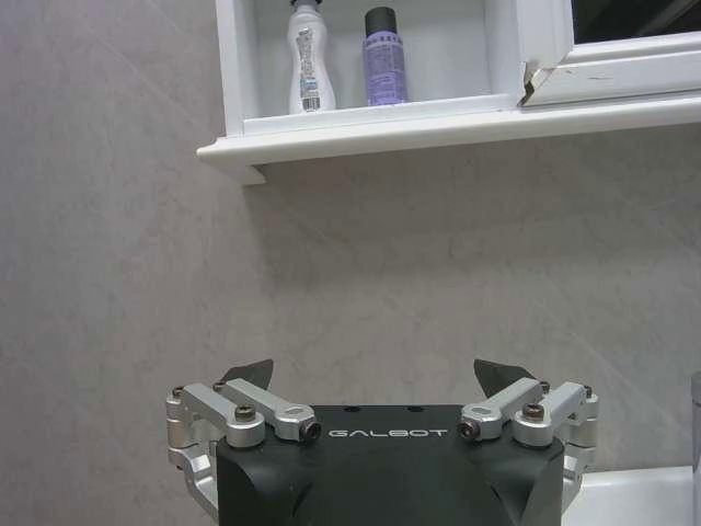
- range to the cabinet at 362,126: 39.5 cm
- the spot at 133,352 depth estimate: 53.0 cm
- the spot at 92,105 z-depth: 53.0 cm
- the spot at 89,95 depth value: 53.0 cm
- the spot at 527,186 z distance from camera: 49.8 cm
